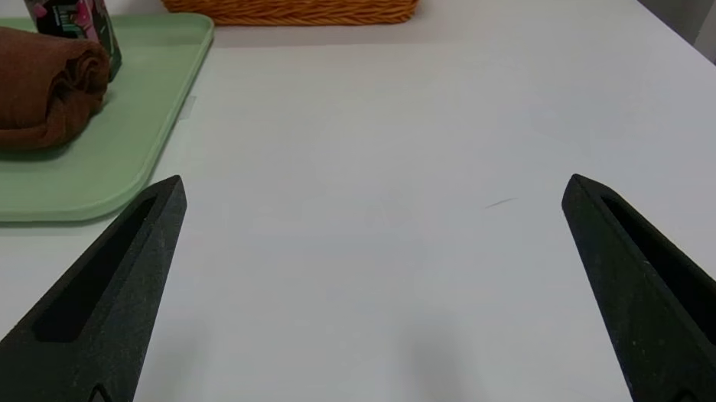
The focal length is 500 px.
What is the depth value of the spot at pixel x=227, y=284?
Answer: 22.7 cm
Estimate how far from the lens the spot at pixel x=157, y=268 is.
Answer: 10.1 cm
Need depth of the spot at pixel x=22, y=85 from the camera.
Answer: 26.8 cm
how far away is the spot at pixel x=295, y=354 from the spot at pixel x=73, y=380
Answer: 14.3 cm
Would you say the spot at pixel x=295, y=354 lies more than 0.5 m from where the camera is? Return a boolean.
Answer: false
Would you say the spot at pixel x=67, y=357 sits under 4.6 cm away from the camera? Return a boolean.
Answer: false
